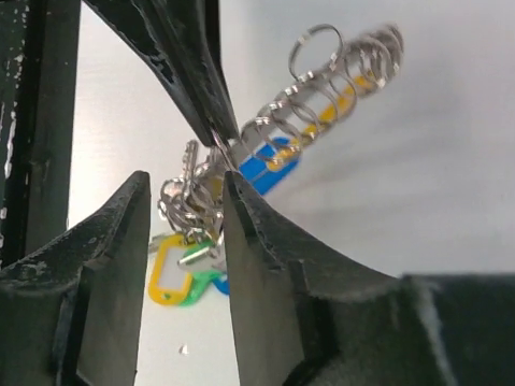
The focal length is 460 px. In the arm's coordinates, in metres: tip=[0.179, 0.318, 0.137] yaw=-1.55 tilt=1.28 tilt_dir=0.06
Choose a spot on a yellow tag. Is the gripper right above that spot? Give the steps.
Yellow tag: pixel (169, 279)
Going straight down, the gripper lands at: (216, 241)
Error right in the image ≈ -0.028 m
Error up in the image ≈ -0.020 m
Image right, in the arm's axes = (cos(yaw), sin(yaw)) = (cos(-1.55), sin(-1.55)) = (0.021, -1.000)
Image up, in the arm's axes = (-sin(yaw), cos(yaw)) = (1.000, 0.021)
Move = error right × image right + error up × image up = -0.028 × (0.021, -1.000) + (-0.020) × (1.000, 0.021) = (-0.021, 0.028) m
Goal = tip + move = (0.179, 0.318) + (-0.021, 0.028) = (0.158, 0.346) m
Distance to move = √((-0.021)² + 0.028²) = 0.035 m
Lined up (within 0.02 m)? 0.035 ≥ 0.02, so no
